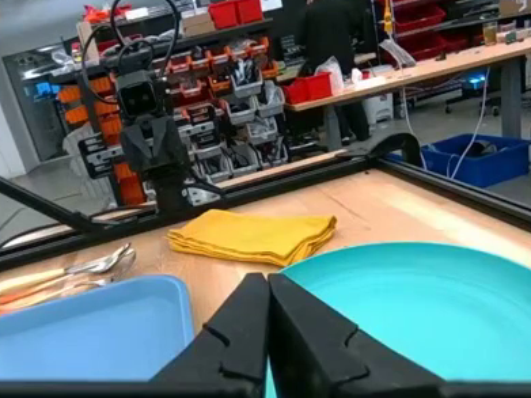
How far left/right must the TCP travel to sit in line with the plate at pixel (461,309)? Right by 17.7 cm.
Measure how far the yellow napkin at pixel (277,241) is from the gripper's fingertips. 41.9 cm.
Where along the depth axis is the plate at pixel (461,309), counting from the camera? 34.1 cm.
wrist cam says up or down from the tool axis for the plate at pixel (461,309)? Down.
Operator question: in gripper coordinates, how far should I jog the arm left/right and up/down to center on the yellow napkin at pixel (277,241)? Right by 5.7 cm; down by 15.7 cm.
